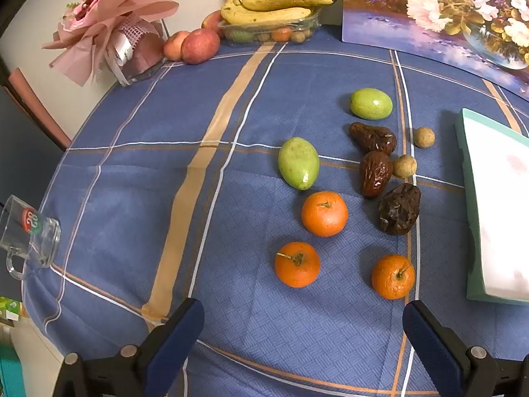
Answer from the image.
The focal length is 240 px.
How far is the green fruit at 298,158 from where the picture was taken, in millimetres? 202 mm
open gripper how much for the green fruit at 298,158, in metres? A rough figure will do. 0.04 m
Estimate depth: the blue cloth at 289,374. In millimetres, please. 167 mm
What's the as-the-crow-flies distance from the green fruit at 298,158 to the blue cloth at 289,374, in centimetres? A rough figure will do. 18 cm
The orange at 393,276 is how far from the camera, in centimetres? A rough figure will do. 17 cm
